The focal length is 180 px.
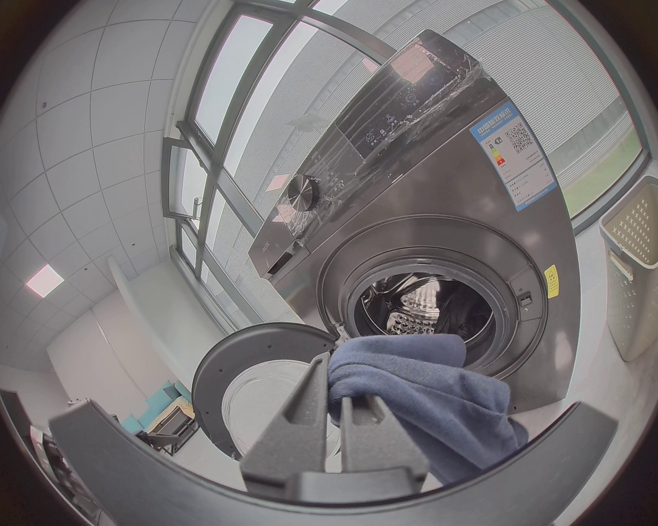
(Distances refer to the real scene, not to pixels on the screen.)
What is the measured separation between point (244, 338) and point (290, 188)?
32.2 cm

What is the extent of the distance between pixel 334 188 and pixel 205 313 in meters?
4.006

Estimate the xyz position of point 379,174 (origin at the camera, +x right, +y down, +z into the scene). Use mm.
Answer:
(62, -111, 207)

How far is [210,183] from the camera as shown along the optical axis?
1.563 metres

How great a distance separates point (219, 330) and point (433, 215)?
4.016 metres

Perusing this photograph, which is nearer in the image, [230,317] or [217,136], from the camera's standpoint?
[217,136]

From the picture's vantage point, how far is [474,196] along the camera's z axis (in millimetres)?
165

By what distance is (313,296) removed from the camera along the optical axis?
0.410 m

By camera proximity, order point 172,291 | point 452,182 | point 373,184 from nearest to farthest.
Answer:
point 452,182 < point 373,184 < point 172,291

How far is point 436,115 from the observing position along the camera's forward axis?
0.456ft

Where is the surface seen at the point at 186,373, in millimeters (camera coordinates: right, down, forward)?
(-2574, 2000, 2314)

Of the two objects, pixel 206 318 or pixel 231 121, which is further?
pixel 206 318

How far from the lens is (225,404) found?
0.302 m

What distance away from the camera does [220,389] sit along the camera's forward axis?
31.0 centimetres

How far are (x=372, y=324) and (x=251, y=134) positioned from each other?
155.5cm

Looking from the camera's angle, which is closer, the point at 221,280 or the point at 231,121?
the point at 231,121

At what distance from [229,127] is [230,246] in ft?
4.428

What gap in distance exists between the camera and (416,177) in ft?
0.622

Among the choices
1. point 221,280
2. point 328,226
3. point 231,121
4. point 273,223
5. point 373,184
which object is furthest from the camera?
point 221,280

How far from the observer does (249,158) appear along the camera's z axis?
127.8 centimetres

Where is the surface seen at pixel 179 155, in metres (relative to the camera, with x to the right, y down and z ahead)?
(-1.852, -1.308, 1.567)

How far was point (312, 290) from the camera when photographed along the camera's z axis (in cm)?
40.1

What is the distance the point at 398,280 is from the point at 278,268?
16.81 inches
